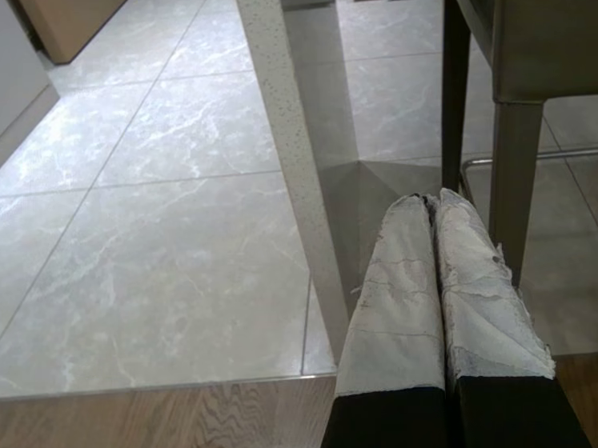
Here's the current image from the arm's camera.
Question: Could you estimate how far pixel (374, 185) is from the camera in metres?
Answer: Around 1.29 metres.

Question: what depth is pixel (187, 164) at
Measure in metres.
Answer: Around 1.49 metres.

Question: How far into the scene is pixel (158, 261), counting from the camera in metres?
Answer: Around 1.21 metres.

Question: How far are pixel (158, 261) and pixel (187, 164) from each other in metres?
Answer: Around 0.37 metres.

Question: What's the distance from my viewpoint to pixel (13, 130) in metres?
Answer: Around 1.71 metres.

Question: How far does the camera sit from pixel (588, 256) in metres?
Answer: Around 0.97 metres.

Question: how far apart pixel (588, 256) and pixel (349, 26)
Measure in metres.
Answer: Around 1.41 metres.

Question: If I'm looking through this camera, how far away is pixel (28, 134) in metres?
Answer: Around 1.78 metres.

